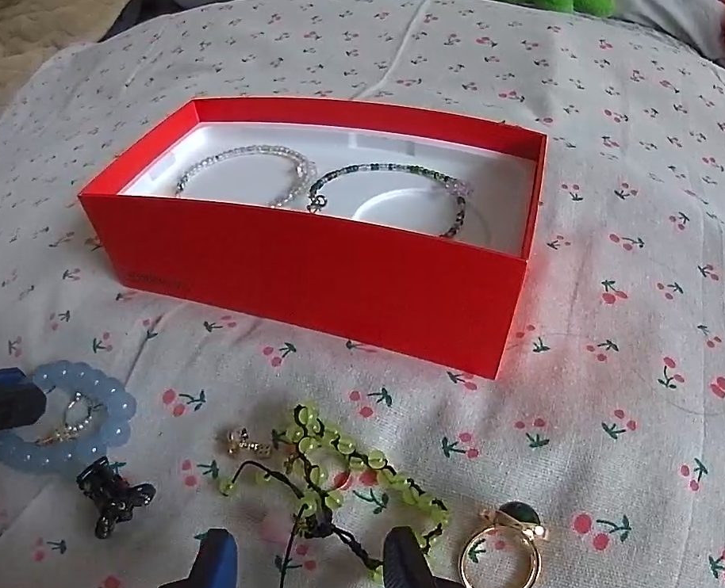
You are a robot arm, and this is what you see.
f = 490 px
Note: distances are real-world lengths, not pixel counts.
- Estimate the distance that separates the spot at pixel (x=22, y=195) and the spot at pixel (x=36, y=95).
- Approx. 37.9 centimetres
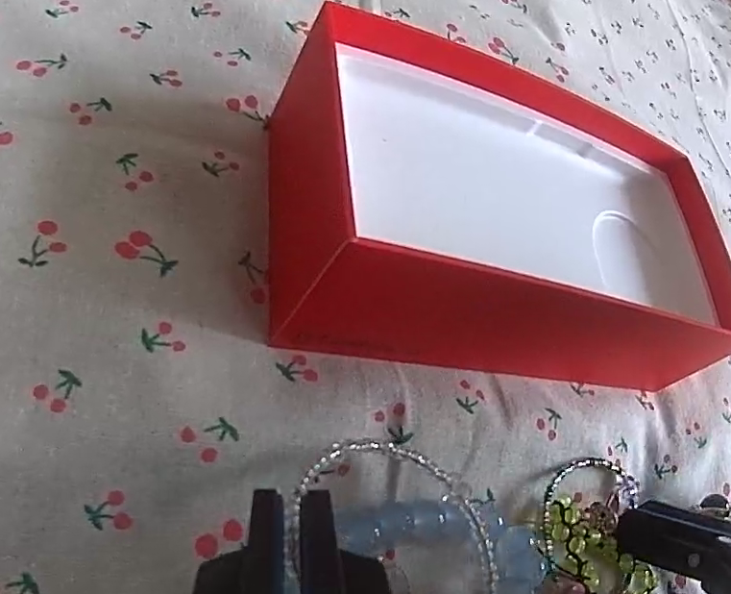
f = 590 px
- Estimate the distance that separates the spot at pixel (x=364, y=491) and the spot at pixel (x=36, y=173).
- Approx. 13.6 centimetres
